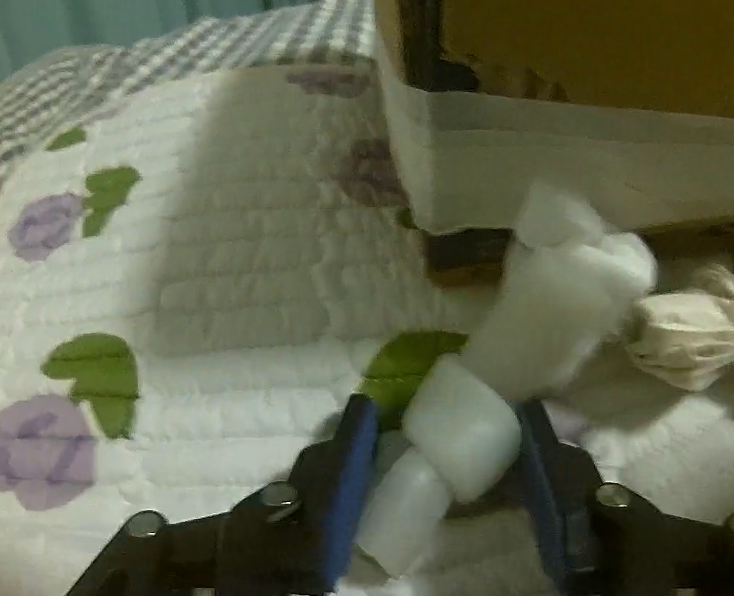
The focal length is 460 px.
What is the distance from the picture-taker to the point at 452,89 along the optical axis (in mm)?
85

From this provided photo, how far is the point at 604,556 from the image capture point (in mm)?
61

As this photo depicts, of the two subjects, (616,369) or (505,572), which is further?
(616,369)

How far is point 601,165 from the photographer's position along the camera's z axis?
96 millimetres

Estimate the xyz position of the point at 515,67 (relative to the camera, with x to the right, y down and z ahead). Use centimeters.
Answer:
(2.8, -4.6, 7.8)

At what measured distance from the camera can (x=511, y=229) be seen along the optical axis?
0.378 ft

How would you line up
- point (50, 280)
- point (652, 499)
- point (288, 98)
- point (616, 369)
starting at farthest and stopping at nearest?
point (288, 98) > point (50, 280) > point (616, 369) > point (652, 499)

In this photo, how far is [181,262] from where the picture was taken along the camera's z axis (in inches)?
6.04

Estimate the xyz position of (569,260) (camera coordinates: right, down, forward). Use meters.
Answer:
(0.048, -0.009, 0.101)

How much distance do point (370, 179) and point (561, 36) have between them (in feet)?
0.363

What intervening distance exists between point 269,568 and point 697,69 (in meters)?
0.132

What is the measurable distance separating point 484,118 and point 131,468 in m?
0.125

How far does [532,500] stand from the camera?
0.087m

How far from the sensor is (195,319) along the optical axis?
0.457 ft

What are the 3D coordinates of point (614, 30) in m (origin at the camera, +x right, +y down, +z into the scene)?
(0.047, -0.054, 0.070)

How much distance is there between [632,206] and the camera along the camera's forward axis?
0.106 m

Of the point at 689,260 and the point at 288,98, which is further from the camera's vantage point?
the point at 288,98

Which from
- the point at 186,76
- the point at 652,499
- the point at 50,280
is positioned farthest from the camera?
the point at 186,76

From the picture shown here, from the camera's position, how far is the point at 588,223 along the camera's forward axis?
0.335 ft

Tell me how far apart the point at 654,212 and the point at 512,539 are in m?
0.096

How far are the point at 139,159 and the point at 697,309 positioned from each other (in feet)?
0.745

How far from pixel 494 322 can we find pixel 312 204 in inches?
3.45

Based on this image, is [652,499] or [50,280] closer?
[652,499]
